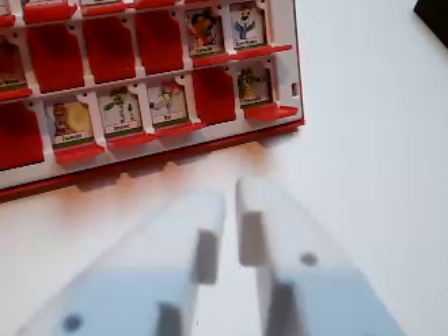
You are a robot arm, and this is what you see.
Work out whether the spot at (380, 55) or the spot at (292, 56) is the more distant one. spot at (380, 55)
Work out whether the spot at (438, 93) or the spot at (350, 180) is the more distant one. spot at (438, 93)
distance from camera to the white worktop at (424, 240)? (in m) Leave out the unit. 0.315
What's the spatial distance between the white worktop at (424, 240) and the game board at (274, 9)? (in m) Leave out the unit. 0.176
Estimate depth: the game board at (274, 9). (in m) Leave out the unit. 0.306
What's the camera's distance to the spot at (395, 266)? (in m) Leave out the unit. 0.300
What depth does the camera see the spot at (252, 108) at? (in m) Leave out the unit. 0.320
